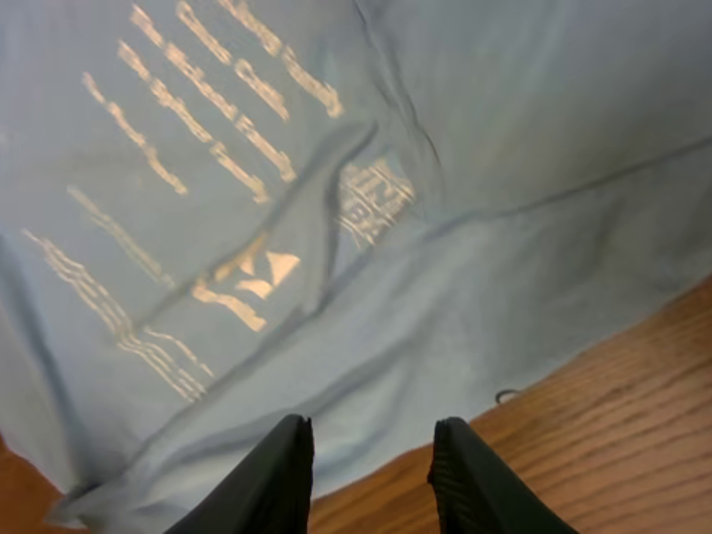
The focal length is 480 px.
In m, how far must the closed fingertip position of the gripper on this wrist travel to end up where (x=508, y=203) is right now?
0.14

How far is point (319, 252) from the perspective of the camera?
9.76 inches

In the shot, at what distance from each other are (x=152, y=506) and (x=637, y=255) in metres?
0.41

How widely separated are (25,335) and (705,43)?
46.3 centimetres

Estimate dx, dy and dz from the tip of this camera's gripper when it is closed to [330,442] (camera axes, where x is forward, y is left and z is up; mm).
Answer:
(199, 18, -73)

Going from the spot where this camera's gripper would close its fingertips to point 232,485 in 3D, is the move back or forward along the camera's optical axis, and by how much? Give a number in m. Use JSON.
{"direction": "back", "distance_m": 0.029}

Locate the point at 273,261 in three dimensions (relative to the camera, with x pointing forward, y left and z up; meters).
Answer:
(0.263, 0.044, 0.003)

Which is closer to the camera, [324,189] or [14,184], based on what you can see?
[324,189]

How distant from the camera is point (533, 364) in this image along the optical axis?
0.729 ft

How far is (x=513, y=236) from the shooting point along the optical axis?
0.673ft

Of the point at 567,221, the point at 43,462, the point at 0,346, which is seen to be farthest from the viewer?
the point at 43,462

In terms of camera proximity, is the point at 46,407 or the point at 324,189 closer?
the point at 324,189

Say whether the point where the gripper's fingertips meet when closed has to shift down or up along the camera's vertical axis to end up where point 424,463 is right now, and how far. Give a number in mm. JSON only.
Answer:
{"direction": "down", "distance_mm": 76}

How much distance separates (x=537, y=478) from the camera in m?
0.24

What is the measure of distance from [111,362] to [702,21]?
38.5 centimetres

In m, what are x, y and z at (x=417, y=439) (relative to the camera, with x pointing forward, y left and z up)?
(0.266, -0.034, -0.096)

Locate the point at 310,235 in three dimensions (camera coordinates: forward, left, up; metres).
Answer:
(0.246, 0.023, 0.016)

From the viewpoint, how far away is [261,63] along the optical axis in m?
0.22

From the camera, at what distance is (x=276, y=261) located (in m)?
0.26

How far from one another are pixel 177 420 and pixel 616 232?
1.007 ft

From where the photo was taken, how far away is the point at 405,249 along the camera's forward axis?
0.748ft

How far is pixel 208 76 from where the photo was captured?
0.780 ft

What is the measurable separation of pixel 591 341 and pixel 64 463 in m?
0.46

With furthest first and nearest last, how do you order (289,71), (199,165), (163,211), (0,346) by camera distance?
(0,346) > (163,211) > (199,165) > (289,71)

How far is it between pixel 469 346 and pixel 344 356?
0.07 meters

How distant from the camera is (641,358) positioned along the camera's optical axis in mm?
201

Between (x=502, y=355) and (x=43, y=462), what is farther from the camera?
(x=43, y=462)
